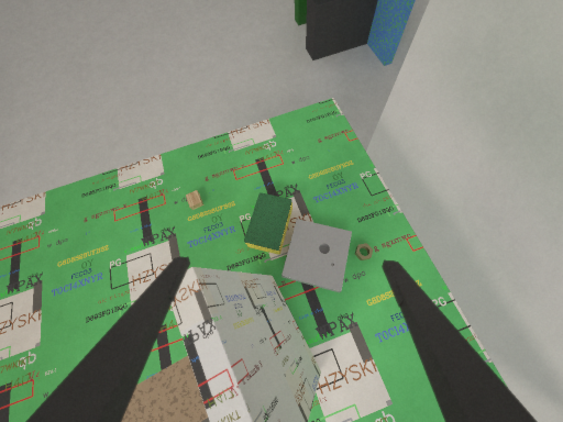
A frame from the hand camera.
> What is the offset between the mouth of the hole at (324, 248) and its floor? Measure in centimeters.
1.1 centimeters.
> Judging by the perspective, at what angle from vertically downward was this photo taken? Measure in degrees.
23°.
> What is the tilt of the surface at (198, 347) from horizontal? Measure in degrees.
12°.
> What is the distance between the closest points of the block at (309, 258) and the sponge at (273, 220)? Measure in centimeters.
1.4 centimeters.
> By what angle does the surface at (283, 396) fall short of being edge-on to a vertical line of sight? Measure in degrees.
12°.
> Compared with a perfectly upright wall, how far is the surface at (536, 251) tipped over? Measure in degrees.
0°.
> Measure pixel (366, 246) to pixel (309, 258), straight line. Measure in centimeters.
10.2 centimeters.
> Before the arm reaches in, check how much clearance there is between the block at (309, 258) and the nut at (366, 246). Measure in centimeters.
1.4 centimeters.
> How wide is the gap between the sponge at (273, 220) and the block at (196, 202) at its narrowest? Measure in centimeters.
11.2 centimeters.
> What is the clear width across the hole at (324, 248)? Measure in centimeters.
1.8 centimeters.
